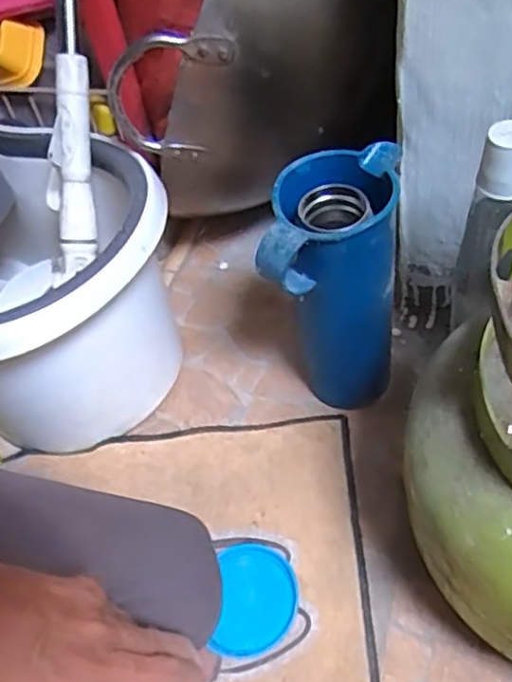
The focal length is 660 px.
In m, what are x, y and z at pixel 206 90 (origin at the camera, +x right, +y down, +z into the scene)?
(-0.041, -0.214, 0.566)

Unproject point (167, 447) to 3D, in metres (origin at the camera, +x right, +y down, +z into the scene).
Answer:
(-0.079, 0.097, 0.620)

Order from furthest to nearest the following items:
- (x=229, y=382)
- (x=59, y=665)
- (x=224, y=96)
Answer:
(x=229, y=382), (x=224, y=96), (x=59, y=665)

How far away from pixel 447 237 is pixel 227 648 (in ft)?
1.253

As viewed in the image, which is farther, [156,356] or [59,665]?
[156,356]

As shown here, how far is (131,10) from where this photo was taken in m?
0.727

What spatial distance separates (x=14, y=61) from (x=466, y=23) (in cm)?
50.8

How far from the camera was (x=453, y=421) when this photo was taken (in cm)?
39.9

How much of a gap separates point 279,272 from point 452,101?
192mm

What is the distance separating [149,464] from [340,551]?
188 mm

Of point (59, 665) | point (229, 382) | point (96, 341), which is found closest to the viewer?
point (59, 665)

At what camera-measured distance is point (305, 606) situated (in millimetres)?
516

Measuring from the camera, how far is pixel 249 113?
0.612 meters

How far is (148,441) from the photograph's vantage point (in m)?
0.623

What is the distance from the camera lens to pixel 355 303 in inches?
20.21

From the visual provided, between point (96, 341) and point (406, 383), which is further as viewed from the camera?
point (406, 383)

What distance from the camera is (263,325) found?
70.4cm

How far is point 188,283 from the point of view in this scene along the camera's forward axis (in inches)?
30.35

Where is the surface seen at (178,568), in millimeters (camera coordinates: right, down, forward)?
(-49, 148, 445)

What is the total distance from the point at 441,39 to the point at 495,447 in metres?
0.288

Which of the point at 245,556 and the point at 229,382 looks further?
the point at 229,382

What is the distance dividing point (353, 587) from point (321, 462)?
114 millimetres

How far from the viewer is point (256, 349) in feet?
2.261
